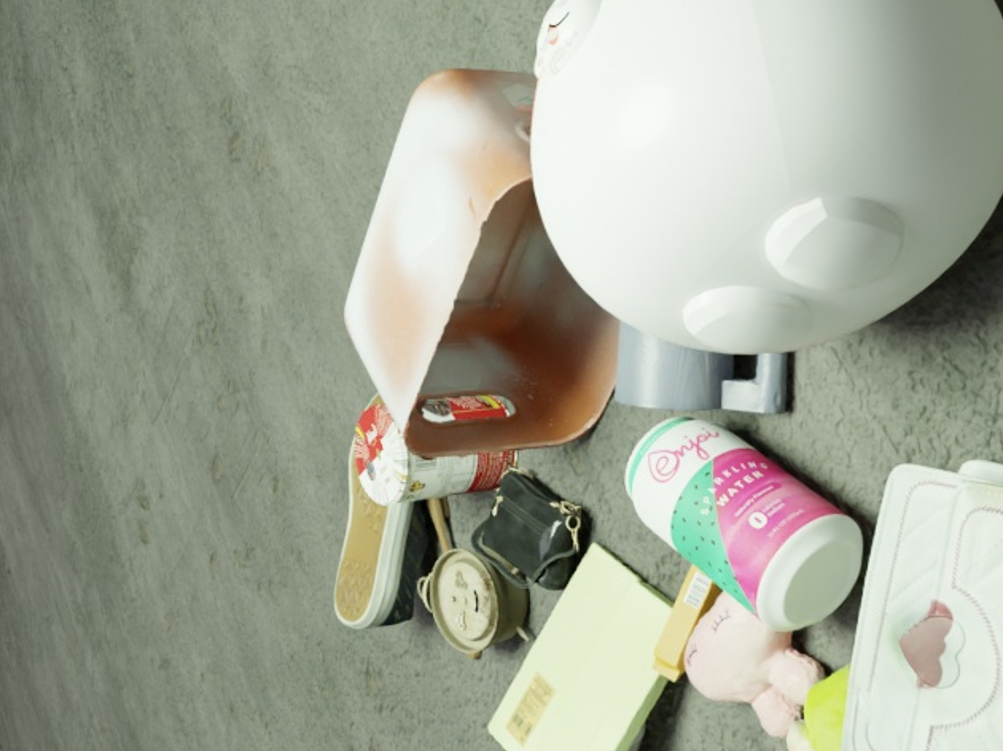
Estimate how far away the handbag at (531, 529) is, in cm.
123.0
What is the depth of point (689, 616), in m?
1.069
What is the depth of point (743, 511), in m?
0.946
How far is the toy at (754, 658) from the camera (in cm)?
102.7
